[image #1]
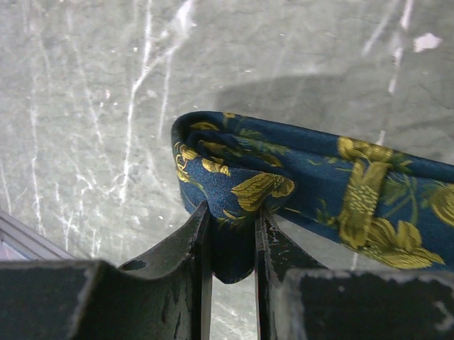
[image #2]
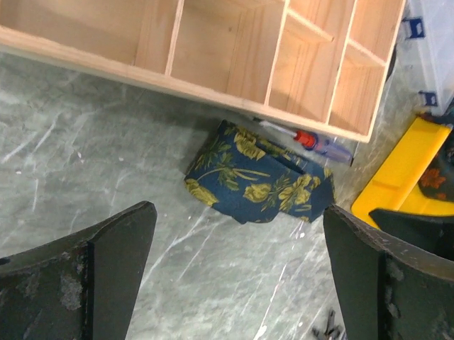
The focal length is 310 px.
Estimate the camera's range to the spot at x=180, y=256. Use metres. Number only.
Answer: 0.271
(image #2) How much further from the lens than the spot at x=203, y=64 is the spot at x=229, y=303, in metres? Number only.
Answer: 0.084
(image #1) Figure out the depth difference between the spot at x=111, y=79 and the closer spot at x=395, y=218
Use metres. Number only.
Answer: 0.099
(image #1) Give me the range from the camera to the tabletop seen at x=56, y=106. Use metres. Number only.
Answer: 0.285
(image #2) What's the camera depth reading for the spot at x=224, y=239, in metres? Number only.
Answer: 0.296
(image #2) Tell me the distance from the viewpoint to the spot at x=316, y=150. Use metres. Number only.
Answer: 0.327
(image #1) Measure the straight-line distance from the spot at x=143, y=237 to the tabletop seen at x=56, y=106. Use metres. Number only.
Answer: 0.140
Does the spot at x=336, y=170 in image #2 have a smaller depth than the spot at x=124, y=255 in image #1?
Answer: no
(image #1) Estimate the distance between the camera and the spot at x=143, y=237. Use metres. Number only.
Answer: 0.278
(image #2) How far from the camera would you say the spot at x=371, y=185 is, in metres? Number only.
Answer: 0.420
